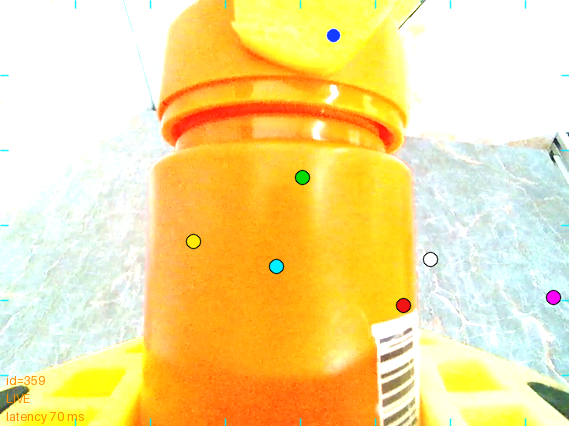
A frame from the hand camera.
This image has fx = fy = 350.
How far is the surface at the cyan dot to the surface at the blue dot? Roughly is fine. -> 34 millimetres
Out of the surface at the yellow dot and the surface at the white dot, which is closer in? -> the surface at the yellow dot
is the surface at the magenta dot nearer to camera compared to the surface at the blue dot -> no
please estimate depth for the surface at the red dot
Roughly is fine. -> 55 millimetres
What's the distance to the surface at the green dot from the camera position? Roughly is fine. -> 49 millimetres
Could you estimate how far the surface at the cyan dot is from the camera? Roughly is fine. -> 49 millimetres
